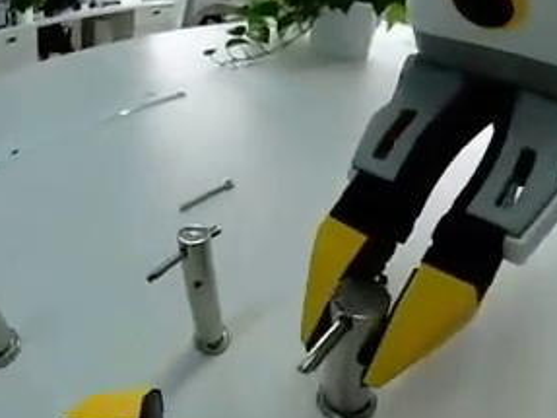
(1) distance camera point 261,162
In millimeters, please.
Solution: 372 millimeters
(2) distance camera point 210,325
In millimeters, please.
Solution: 182 millimeters
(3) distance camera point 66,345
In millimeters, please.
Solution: 189 millimeters
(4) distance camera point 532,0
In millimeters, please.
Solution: 99 millimeters
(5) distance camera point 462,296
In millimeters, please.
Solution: 119 millimeters
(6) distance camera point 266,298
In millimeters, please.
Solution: 224 millimeters
